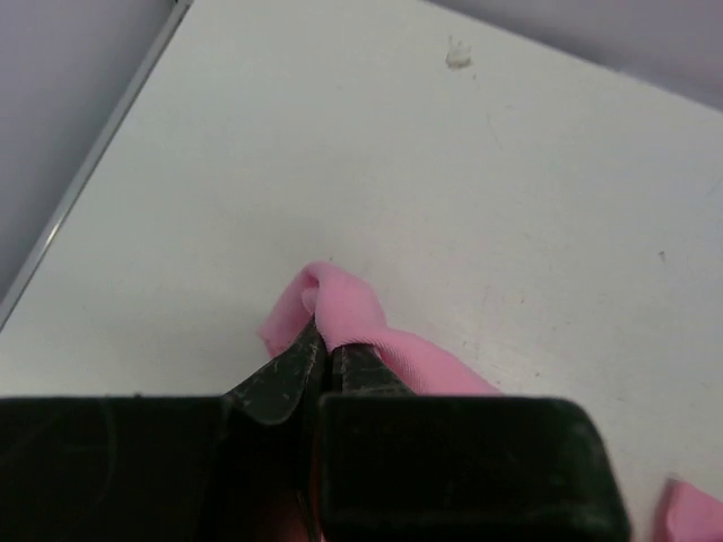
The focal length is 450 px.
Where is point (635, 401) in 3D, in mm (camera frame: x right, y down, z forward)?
(238, 106, 370)

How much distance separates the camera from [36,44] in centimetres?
35.1

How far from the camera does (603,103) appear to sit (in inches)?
16.97

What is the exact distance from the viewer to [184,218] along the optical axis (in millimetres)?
388

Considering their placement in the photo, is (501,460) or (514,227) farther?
(514,227)

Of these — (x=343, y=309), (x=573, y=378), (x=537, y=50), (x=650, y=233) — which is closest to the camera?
(x=343, y=309)

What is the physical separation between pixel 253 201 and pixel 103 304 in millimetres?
153

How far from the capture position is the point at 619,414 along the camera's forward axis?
36.7 centimetres

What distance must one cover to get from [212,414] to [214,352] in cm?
34.8

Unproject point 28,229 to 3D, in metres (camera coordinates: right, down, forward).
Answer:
(-0.295, -0.041, 0.399)

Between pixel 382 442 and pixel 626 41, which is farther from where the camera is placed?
pixel 626 41

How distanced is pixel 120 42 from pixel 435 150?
0.327 meters

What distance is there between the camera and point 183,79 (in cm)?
41.8

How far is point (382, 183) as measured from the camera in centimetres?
40.3

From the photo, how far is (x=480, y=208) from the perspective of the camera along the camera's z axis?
40.1cm

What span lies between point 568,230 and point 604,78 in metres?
0.170

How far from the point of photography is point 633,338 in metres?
0.381

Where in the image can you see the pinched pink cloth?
[345, 305]
